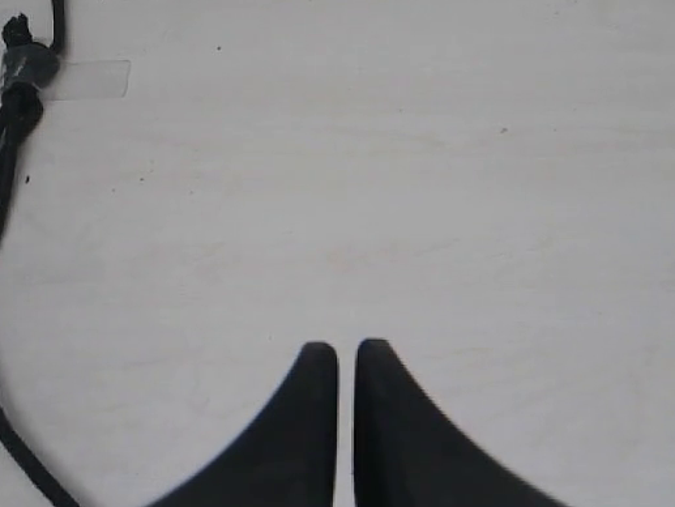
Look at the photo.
Is the spot at [534, 9] more than 200mm from where the picture was taken? Write 1 for yes and 0 for no.
1
Is it the case that the spot at [432, 165] lies farther from the camera than the spot at [559, 333]? Write 1 for yes and 0 for no.
1
What distance separates the spot at [0, 316] from the camera? Use millimeters.
316mm
Camera distance of the spot at [99, 113]? Use millimeters.
381mm
Which lies at a shorter distance from the camera: the spot at [162, 247] or the spot at [276, 459]?
The spot at [276, 459]
Work out how far the spot at [162, 247] is from the spot at [432, 165]. Use millimeters.
148mm
